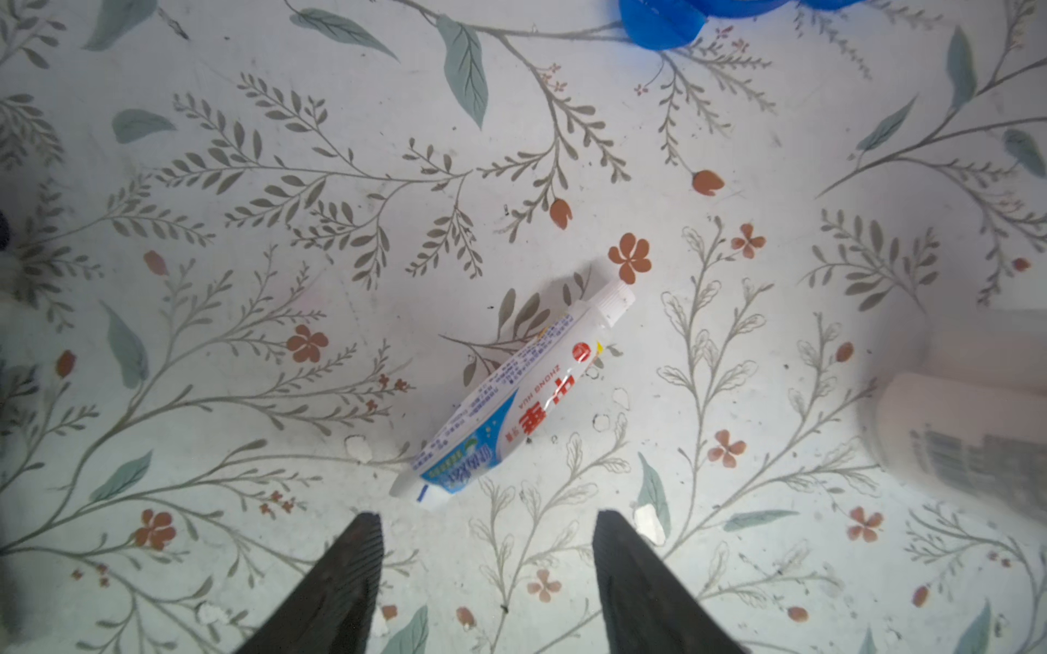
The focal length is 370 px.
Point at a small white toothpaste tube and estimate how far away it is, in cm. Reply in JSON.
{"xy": [521, 391], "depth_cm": 12.4}
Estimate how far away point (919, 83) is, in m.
0.128
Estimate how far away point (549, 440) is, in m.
0.136
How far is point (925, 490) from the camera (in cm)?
12.9
